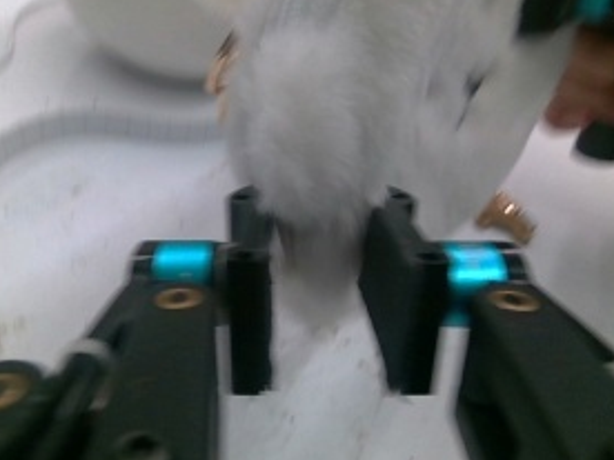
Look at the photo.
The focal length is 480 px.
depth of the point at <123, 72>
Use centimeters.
26.8 cm
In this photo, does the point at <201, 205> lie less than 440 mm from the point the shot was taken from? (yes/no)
yes
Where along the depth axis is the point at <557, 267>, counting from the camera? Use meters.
0.285 m
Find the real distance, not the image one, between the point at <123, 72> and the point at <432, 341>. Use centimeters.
24.8 cm
